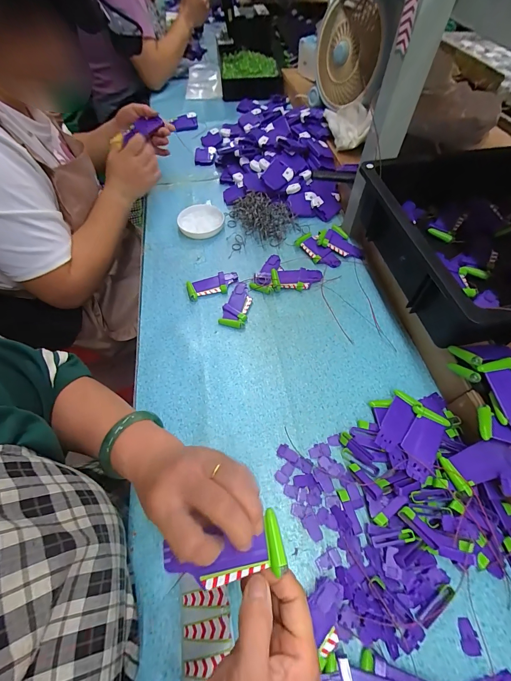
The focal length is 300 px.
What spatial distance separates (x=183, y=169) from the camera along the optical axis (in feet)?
2.531

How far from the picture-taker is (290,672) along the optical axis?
19.2 cm

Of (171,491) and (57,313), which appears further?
(57,313)

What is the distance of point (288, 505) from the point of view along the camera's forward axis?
354 millimetres

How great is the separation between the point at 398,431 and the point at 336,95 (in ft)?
2.478

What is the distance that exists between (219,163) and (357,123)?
0.324 meters

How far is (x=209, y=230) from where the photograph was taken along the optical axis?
0.622 m

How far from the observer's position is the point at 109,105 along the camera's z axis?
1.104 metres

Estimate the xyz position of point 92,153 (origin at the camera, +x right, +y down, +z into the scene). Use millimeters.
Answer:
(-387, -443, 719)

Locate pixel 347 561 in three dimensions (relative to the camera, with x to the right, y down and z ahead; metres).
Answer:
(0.098, 0.235, 0.324)

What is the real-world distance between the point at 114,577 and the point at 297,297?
0.425 meters

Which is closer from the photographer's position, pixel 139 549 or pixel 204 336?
pixel 139 549

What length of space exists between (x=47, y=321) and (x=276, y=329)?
54.4 centimetres

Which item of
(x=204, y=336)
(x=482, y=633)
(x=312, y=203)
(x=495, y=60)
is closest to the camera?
(x=482, y=633)

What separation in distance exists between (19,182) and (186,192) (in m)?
0.323

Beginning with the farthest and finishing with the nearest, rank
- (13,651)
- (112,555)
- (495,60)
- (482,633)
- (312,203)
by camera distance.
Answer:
(495,60), (312,203), (482,633), (112,555), (13,651)

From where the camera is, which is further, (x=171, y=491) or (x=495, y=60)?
(x=495, y=60)

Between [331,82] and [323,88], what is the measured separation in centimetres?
3.2

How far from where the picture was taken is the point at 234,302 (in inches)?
20.17

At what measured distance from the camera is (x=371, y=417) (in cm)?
40.6

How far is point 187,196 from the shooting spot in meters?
0.690

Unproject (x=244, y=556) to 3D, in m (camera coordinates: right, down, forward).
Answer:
(-0.008, 0.161, 0.226)

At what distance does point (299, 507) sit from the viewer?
35.2 centimetres
